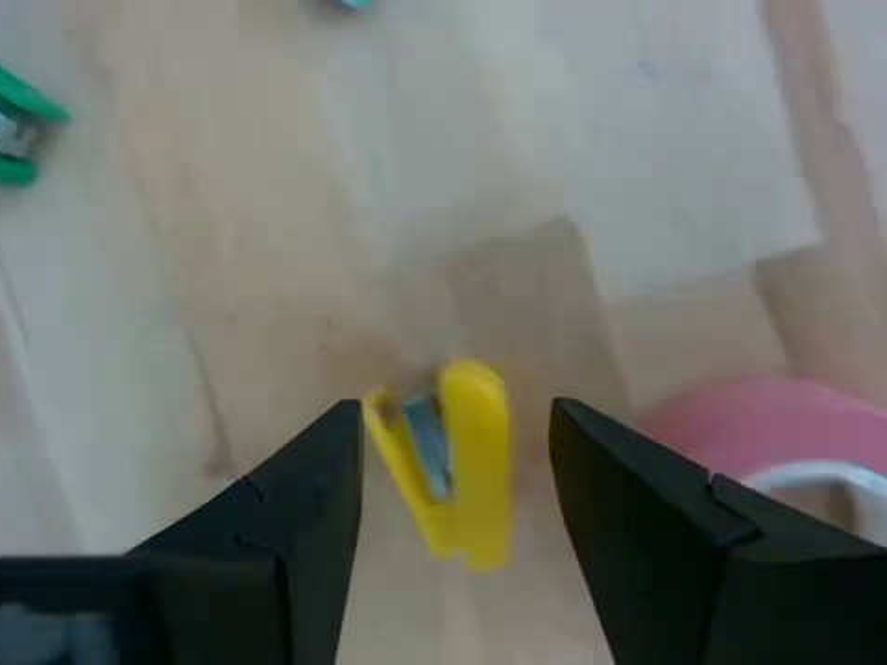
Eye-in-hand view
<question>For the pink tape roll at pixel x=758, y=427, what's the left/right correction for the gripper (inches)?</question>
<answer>2.0in to the right</answer>
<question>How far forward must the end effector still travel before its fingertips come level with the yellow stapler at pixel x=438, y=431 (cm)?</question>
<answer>~0.8cm</answer>
